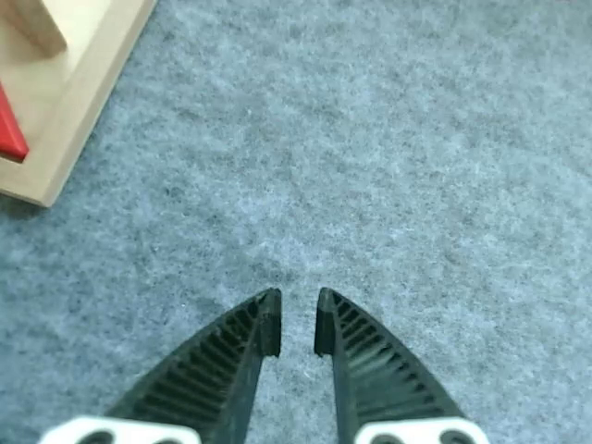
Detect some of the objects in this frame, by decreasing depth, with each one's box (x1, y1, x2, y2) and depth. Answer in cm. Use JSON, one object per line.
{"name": "wooden block", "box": [0, 0, 156, 206], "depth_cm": 14.1}
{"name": "wooden block", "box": [0, 0, 67, 56], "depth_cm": 13.4}
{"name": "red block", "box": [0, 84, 29, 161], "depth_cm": 13.1}

